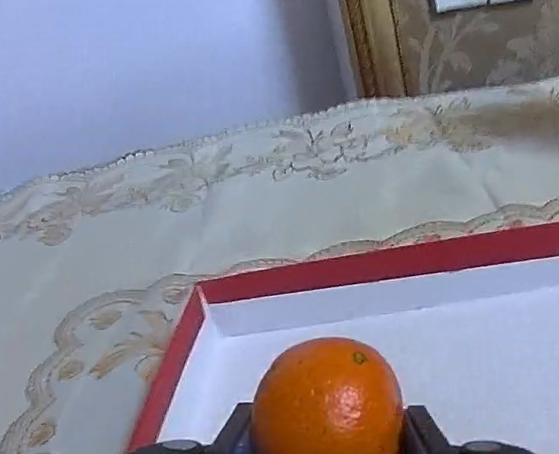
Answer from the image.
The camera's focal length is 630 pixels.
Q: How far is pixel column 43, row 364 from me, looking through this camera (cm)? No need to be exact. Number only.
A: 36
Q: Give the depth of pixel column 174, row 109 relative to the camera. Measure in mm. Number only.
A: 972
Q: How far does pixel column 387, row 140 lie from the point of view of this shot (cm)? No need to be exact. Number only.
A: 56
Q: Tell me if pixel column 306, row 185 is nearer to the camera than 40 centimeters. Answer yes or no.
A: No.
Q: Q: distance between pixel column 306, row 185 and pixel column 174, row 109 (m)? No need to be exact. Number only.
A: 0.53
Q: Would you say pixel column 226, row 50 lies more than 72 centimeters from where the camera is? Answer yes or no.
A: Yes.
